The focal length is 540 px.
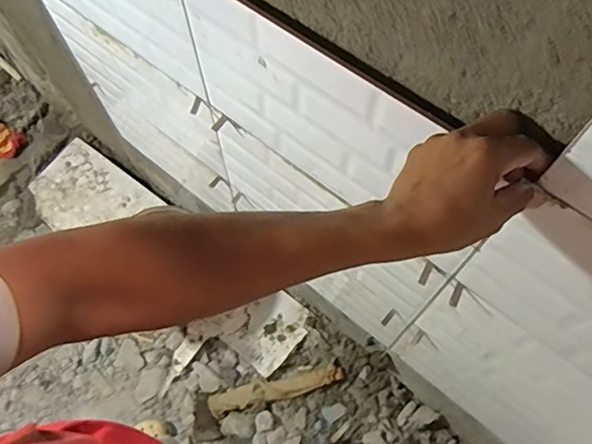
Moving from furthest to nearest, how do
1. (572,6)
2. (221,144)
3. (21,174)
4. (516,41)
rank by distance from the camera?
(21,174) → (221,144) → (516,41) → (572,6)

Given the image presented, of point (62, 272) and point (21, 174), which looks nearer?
point (62, 272)

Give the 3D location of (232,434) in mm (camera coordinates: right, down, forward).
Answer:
(-158, 526, 1366)

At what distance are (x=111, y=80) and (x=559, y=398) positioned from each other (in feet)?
3.067

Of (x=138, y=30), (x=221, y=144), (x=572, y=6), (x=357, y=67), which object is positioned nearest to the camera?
(x=572, y=6)

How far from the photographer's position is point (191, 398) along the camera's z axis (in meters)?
1.394

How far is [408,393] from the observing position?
1377 mm

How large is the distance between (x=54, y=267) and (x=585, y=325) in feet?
1.604

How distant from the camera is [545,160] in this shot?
0.406m

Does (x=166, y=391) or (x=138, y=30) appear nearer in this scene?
(x=138, y=30)

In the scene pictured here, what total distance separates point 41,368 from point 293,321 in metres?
0.692

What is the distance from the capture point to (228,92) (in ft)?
2.354

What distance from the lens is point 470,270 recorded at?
0.621m

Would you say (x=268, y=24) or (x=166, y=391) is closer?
(x=268, y=24)

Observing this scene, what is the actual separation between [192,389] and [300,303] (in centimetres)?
35.2

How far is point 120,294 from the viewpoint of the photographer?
34.3cm

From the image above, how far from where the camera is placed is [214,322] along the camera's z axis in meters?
1.418

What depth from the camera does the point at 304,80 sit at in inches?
21.69

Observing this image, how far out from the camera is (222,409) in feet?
4.520

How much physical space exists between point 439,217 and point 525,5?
0.478ft

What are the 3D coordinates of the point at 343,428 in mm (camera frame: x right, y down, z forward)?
(115, 508, 1364)

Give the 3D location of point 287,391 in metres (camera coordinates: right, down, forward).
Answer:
(-0.022, 0.421, 1.376)

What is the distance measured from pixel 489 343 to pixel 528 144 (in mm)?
431
